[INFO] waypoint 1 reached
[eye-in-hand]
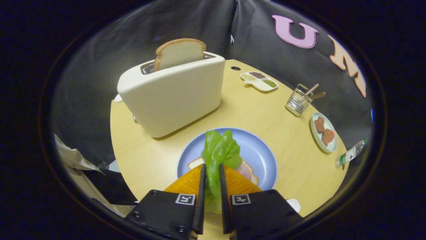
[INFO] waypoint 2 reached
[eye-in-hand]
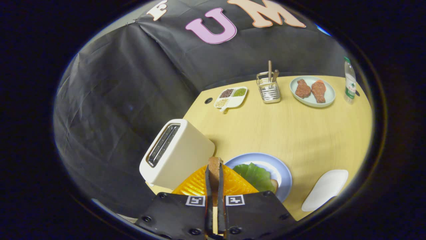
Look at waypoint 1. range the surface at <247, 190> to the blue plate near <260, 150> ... 17.2 cm.
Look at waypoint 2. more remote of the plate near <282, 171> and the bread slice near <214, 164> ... The plate.
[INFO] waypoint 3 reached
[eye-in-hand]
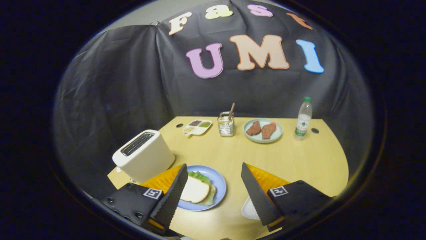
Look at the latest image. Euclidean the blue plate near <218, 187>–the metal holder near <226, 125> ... 33.6 cm.
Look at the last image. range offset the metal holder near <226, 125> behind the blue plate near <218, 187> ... 24.7 cm.
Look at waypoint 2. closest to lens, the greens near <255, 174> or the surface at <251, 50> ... The greens near <255, 174>.
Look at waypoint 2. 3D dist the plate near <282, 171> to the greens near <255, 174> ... 7.1 cm.
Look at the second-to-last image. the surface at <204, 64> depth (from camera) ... 70.0 cm.
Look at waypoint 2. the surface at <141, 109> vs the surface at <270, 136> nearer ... The surface at <270, 136>.
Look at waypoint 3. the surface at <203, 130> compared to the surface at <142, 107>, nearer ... The surface at <203, 130>.
